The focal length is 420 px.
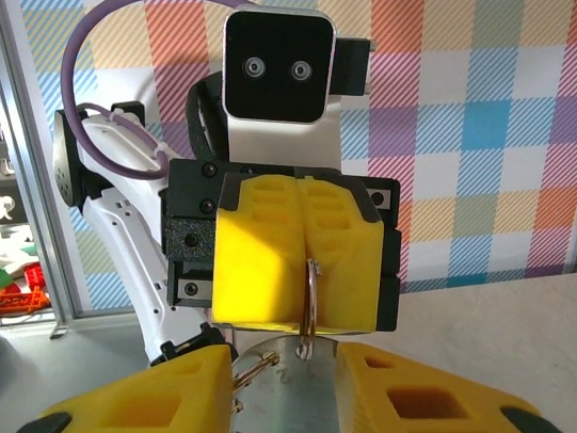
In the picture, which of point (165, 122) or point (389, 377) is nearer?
point (389, 377)

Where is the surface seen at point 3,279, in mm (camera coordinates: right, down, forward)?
(-577, 129, 828)

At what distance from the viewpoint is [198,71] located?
655 mm

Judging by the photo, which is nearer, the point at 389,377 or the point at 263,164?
the point at 389,377

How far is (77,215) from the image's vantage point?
2.290ft

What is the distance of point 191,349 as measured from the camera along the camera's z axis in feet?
1.450

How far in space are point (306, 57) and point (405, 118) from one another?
2.003 feet

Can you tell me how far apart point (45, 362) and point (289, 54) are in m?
0.679

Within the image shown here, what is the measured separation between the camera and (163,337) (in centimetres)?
43.4

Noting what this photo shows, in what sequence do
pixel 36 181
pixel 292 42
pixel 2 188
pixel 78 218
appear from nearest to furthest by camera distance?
pixel 292 42, pixel 36 181, pixel 78 218, pixel 2 188

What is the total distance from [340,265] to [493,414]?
1.96 inches

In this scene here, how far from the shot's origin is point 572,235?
2.880ft

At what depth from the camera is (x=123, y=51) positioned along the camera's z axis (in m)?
0.627

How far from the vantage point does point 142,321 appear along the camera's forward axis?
0.453 metres

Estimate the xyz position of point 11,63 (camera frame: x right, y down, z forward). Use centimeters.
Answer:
(-40.9, -22.6, 59.8)

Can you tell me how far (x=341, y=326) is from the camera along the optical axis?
108 mm

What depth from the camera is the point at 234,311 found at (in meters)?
0.114

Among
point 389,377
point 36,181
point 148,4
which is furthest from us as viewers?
point 36,181

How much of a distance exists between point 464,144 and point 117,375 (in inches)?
27.37

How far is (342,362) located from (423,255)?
0.799m

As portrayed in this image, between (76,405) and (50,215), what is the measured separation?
71.6 cm

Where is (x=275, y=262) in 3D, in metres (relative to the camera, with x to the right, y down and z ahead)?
(-0.003, 0.011, 0.104)

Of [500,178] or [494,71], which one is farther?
[500,178]
